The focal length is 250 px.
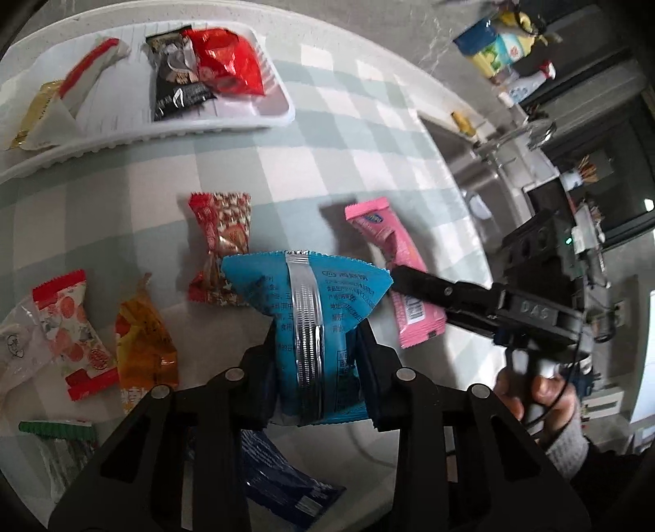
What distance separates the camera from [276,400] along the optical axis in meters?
0.080

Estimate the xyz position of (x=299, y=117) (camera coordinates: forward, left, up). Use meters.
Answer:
(0.227, 0.020, 0.150)

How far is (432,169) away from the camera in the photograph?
35.2 centimetres

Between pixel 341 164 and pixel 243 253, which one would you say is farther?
pixel 341 164

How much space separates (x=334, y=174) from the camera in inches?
9.05

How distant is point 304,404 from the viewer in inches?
3.27

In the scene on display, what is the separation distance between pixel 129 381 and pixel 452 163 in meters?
0.977

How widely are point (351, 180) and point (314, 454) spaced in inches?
9.51

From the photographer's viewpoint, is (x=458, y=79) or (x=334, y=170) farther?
(x=458, y=79)

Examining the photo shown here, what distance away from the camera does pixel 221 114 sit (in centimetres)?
17.8

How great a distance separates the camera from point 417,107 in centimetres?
45.7

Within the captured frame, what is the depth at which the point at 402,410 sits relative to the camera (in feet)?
0.201

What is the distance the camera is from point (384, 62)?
0.350m

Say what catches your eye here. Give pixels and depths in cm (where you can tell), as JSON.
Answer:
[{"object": "light blue snack packet", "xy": [315, 311], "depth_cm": 8.9}, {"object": "white tray", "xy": [229, 118]}, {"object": "green-edged packet", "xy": [57, 442]}, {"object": "sink", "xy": [470, 163], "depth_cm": 73.6}, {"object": "red patterned packet", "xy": [221, 242], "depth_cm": 13.6}, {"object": "white-and-red packet", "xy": [70, 94]}]

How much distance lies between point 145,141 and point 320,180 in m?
0.153

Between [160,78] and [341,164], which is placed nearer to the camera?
[160,78]

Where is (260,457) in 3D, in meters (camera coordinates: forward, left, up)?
(0.112, 0.034, -0.110)

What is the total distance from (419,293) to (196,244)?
5.49 inches
